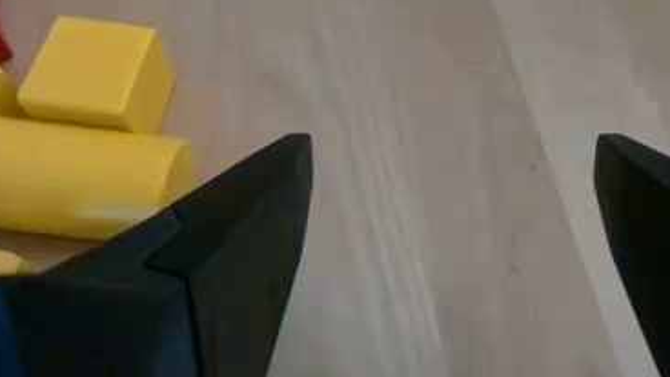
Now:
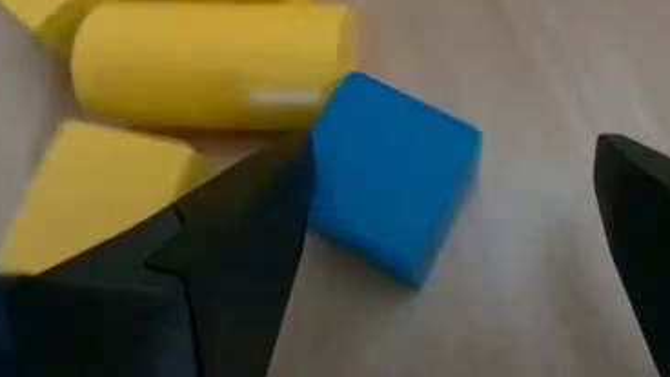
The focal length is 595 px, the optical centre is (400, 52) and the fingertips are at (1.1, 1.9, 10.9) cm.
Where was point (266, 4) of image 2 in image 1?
[115, 131]
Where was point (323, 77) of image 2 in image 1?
[151, 201]
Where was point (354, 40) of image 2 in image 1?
[184, 169]
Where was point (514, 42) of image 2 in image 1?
[324, 179]
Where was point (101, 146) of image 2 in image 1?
out of view
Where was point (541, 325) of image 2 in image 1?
out of view
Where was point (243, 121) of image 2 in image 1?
[79, 231]
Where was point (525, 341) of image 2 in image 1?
out of view
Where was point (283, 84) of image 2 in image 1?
[117, 204]
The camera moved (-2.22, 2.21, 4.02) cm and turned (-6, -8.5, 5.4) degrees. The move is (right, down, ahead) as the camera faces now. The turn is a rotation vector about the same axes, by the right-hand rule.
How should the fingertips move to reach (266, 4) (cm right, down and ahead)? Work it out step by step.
Match in image 1: (115, 131)
Lens distortion: small
Corrected for the turn = (115, 131) rotated by (6, 8.5, -5.4) degrees = (224, 86)
Shift in y = 86 − 4 = 82 px
Pixels from centre = 86 − 52 = 34 px
Depth = (focal length × move down − pixels from centre × move ahead) / shift = (595 × 2.21 − 34 × 4.02) / 82 = (1314.95 − 136.68) / 82 = 1178.27 / 82 = 14.4 cm
Right of the camera = (x − centre x) × depth / focal length = (266 − 400) × 14.4 / 595 = -3.2 cm
Down from the camera = (y − centre y) × depth / focal length = (4 − 52) × 14.4 / 595 = -1.2 cm
Offset = (right, down, depth) − fingertips = (-3.2, -1.2, 14.4) − (1.1, 1.9, 10.9) = (-4.3, -3.1, 3.5) cm
Is that point where the fingertips would close? no
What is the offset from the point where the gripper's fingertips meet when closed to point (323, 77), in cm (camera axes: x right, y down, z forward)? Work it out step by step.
Match in image 1: (151, 201)
Lens distortion: small
Corrected for the turn = (151, 201) rotated by (6, 8.5, -5.4) degrees = (264, 148)
Shift in y = 148 − 77 = 71 px
Pixels from centre = 148 − 52 = 96 px
Depth = (focal length × move down − pixels from centre × move ahead) / shift = (595 × 2.21 − 96 × 4.02) / 71 = (1314.95 − 385.92) / 71 = 929.03 / 71 = 13.1 cm
Right of the camera = (x − centre x) × depth / focal length = (323 − 400) × 13.1 / 595 = -1.7 cm
Down from the camera = (y − centre y) × depth / focal length = (77 − 52) × 13.1 / 595 = 0.6 cm
Offset = (right, down, depth) − fingertips = (-1.7, 0.6, 13.1) − (1.1, 1.9, 10.9) = (-2.8, -1.3, 2.2) cm
Is that point where the fingertips would close? no
